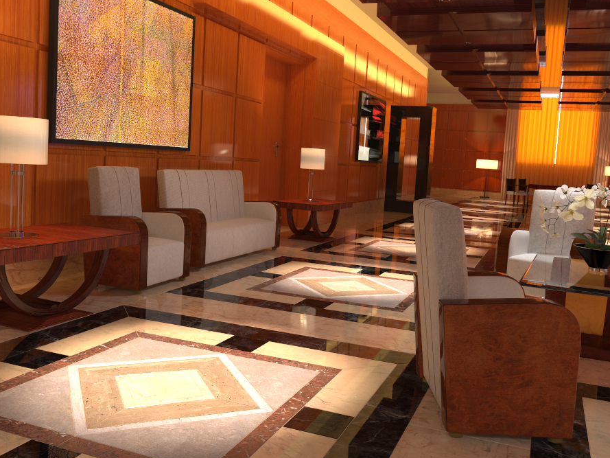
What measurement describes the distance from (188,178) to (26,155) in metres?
2.65

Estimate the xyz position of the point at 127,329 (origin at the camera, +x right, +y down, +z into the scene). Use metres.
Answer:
(-1.11, 0.62, 3.83)

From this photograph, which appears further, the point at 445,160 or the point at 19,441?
the point at 445,160

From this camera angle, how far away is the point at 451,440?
253 cm

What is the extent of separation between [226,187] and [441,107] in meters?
19.8

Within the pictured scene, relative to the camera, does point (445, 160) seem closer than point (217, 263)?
No

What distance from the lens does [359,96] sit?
12.3 metres

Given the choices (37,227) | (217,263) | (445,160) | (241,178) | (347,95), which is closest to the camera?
(37,227)

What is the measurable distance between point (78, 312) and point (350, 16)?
9.13m

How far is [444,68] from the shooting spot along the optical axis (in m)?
13.2

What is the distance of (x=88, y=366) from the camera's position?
3154 millimetres

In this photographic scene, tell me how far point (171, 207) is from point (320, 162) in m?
2.83

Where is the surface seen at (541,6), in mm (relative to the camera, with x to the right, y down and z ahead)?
(4338, -4086, 10979)

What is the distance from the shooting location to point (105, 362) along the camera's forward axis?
3.22m

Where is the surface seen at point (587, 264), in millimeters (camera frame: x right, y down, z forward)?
(1897, 234, 4056)

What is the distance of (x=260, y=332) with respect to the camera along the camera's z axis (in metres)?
3.91

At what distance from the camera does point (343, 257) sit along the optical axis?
7.16 meters

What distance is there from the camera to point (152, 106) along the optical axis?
19.7 ft

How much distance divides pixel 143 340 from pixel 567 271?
107 inches

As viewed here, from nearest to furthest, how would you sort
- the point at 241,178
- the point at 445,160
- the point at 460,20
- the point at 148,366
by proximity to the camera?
the point at 148,366
the point at 241,178
the point at 460,20
the point at 445,160

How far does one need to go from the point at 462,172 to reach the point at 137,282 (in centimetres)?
2185

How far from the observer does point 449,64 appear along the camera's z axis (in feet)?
41.7

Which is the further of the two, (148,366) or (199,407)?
(148,366)
